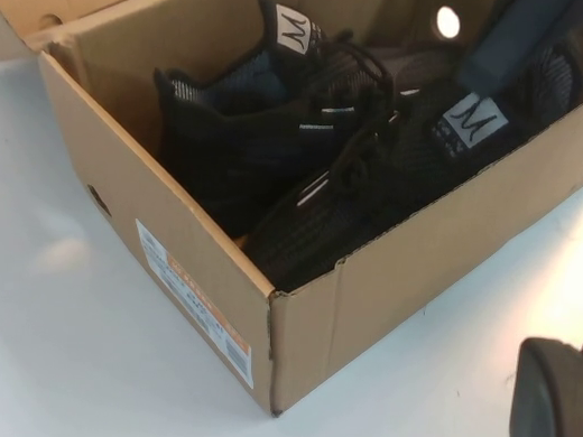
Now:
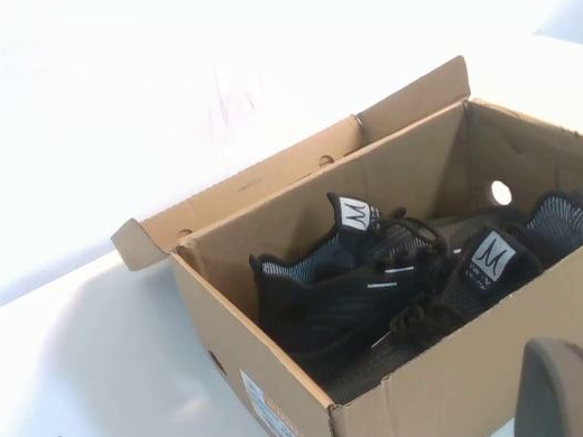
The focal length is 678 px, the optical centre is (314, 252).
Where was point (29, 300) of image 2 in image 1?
out of view
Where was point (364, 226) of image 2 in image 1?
[303, 49]
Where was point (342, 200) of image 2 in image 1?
[279, 9]
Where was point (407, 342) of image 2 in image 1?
[345, 202]
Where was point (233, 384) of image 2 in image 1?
[121, 230]
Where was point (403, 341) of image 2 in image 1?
[340, 200]
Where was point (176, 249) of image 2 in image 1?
[48, 47]
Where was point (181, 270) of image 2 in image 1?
[56, 79]
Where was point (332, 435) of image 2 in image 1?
[267, 325]
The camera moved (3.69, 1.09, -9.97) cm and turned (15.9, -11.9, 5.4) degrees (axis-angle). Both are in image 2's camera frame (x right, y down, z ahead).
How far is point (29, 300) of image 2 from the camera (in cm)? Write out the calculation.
In image 1: out of view, so can't triangulate
Depth by eye ≈ 71.5 cm
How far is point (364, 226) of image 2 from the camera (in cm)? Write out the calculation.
In image 1: (303, 49)
Lens distortion: small
With the camera's turn undone = (303, 49) rotated by (-15.9, 11.9, -5.4) degrees = (434, 237)
Shift in x = 434 - 364 = 70 px
Pixels from centre = 434 - 314 = 120 px
Depth = (focal length * move right - pixels from centre * move ahead) / shift = (678 * 3.69 - 120 * (-9.97)) / 70 = (2501.82 - (-1196.4)) / 70 = 3698.22 / 70 = 52.8 cm
